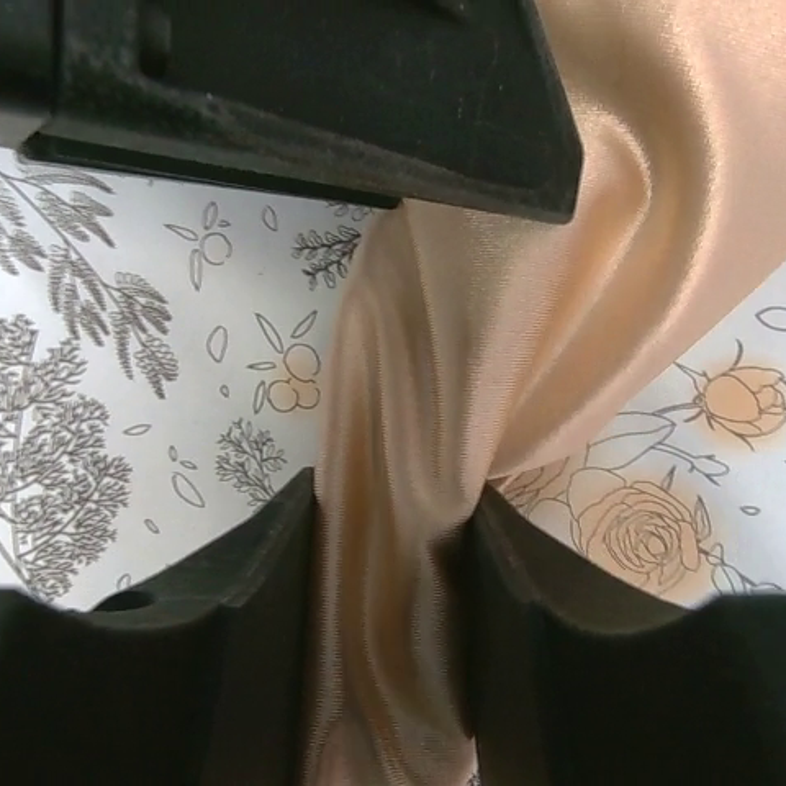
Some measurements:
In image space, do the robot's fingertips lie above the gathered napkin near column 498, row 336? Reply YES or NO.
NO
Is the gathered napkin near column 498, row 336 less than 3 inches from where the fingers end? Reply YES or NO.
YES
